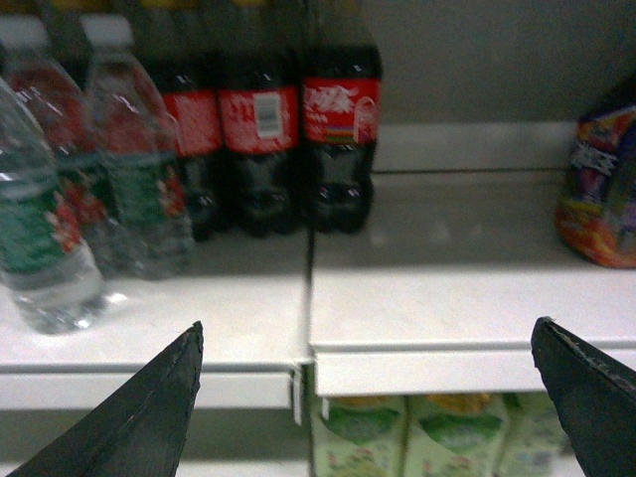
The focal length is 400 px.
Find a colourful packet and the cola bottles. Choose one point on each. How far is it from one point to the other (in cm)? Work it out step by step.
Colourful packet: pixel (601, 190), depth ~ 35.4 cm
Cola bottles: pixel (269, 130), depth ~ 38.7 cm
Gap in the image plane ~ 31.0 cm
Depth gap = 38.7 - 35.4 = 3.3 cm
Straight-line distance = sqrt(gap in the image plane**2 + depth gap**2) = sqrt(31.0**2 + 3.3**2) = 31.2 cm
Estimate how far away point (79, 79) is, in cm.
32.2
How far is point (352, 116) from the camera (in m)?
0.379
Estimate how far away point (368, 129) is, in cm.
39.6
